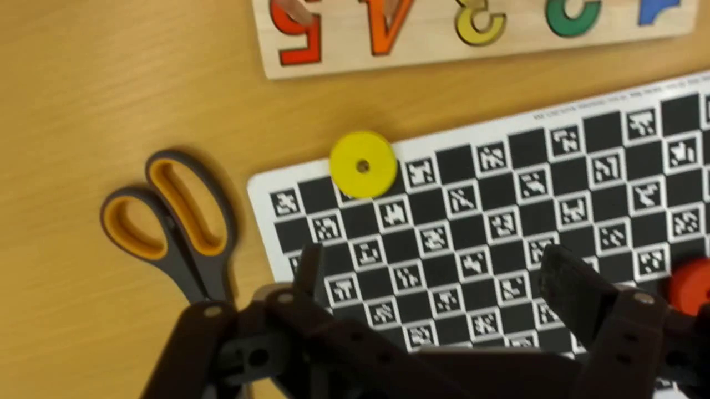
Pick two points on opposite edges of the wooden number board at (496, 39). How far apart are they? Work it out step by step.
Actual size ~ 19.7 cm
Edge pixels: (258, 39), (648, 39)
Size in pixels = 648 - 258 = 390 px
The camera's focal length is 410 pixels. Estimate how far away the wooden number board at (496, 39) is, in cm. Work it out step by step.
Depth = focal length * actual size / size in pixels = 410 * 19.7 / 390 = 20.7 cm
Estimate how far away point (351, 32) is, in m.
0.203
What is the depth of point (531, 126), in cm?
21.9
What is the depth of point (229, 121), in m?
0.227
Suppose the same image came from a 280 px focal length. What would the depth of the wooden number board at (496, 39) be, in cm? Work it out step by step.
Depth = focal length * actual size / size in pixels = 280 * 19.7 / 390 = 14.1 cm
